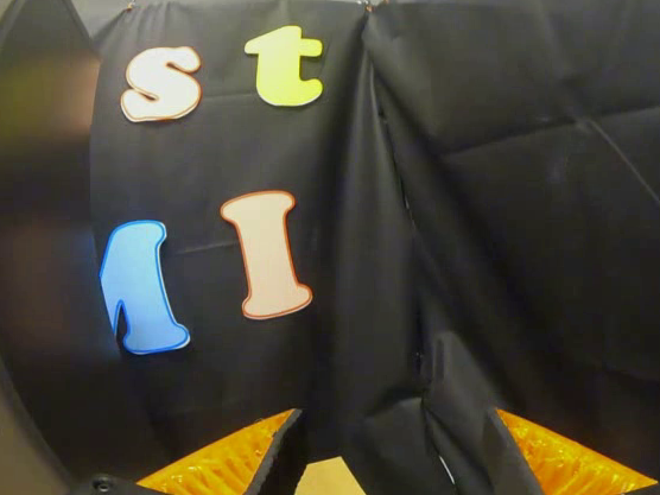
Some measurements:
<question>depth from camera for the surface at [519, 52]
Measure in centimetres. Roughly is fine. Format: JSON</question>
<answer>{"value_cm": 42}</answer>
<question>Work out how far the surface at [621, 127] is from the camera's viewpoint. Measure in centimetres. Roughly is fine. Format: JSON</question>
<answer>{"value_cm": 29}</answer>
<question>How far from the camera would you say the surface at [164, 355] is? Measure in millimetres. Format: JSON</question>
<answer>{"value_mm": 735}</answer>
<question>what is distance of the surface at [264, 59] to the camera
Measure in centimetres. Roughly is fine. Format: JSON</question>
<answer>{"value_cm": 85}</answer>
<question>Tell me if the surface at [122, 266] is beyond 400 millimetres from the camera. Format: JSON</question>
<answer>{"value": true}</answer>
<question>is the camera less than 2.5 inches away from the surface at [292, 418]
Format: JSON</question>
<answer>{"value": false}</answer>
